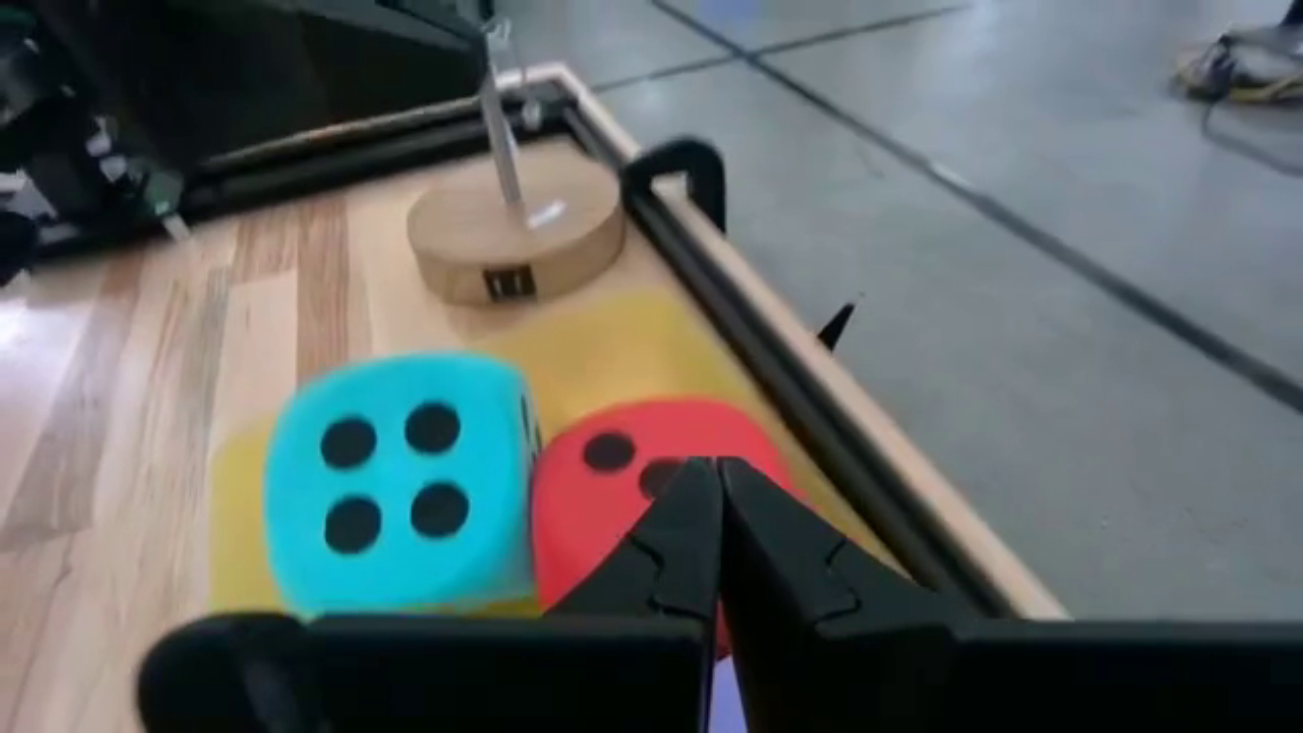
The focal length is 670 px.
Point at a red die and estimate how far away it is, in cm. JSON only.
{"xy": [607, 465], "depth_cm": 20.4}
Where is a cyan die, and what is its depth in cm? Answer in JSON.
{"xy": [404, 436], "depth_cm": 20.4}
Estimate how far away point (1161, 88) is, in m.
2.476
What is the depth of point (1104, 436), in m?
1.338
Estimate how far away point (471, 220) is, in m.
0.418
